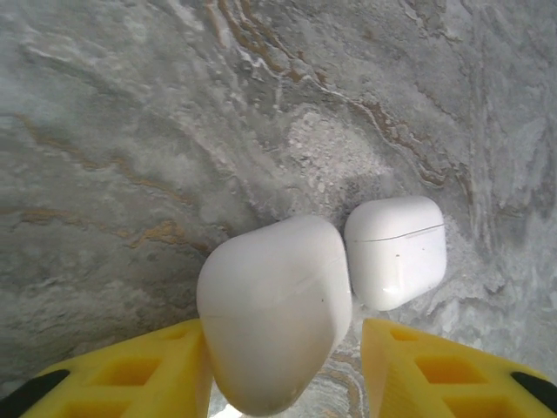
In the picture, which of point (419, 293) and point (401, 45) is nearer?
point (419, 293)

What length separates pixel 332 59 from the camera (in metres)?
0.15

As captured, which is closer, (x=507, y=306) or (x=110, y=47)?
(x=110, y=47)

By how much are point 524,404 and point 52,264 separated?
9.5 cm

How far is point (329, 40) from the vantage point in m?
0.15

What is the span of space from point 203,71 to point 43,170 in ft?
0.18

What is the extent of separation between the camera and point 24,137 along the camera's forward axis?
0.08m

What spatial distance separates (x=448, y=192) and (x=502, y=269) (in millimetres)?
99

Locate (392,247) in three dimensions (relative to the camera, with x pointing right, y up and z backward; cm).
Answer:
(4.2, -1.5, -13.1)

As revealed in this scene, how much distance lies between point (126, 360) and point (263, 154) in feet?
0.25

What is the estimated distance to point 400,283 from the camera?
0.13 metres

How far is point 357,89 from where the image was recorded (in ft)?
0.52

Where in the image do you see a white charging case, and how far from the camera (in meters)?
(274,322), 0.077 meters

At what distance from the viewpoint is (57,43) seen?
0.08 m

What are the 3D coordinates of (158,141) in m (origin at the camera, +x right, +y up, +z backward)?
(-0.035, 0.019, -0.096)

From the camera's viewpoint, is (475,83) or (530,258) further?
(530,258)

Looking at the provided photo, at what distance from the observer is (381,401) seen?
7.2cm

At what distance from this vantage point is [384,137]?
0.555ft
